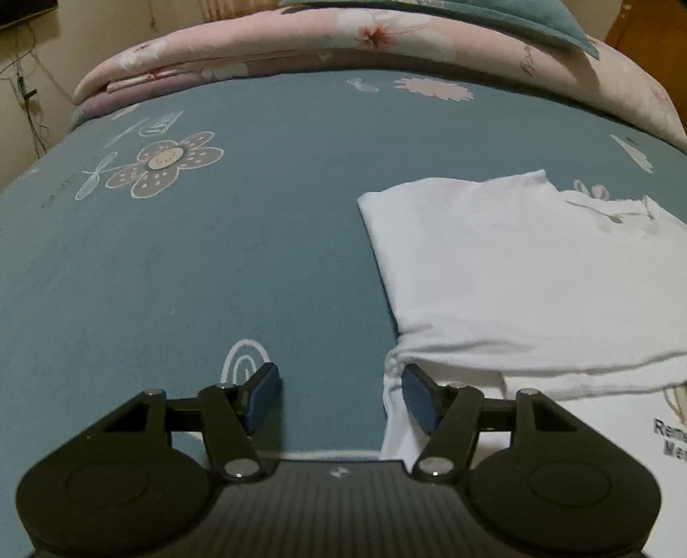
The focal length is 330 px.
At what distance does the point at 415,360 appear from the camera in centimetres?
15.4

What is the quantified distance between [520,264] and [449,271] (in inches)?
2.15

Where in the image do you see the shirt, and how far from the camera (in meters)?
(520,269), 0.197 meters

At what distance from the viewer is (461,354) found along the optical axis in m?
0.154

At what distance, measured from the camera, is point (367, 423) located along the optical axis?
143 mm

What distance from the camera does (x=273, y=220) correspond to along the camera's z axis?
0.831ft

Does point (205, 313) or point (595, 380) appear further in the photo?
point (205, 313)

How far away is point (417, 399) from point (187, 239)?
0.215 metres

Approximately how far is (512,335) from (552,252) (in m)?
0.096

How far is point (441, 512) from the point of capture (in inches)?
1.78

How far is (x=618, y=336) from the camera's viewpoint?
153 millimetres

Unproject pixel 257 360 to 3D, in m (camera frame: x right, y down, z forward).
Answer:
(-0.046, 0.043, 0.168)

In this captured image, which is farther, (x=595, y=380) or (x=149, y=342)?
(x=149, y=342)

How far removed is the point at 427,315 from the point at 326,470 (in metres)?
0.124

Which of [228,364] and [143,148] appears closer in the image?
[228,364]

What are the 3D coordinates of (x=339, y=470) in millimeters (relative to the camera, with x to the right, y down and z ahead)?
(-1, 39, 59)

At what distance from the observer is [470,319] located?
169 mm

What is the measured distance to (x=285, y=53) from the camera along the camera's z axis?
623 millimetres
